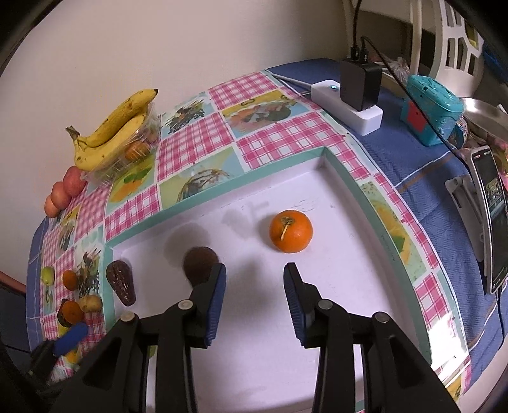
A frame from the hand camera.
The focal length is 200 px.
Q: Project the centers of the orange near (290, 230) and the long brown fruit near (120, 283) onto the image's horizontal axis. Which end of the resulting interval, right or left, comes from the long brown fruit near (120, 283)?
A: left
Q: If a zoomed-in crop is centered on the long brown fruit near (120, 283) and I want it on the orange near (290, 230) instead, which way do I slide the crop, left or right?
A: right
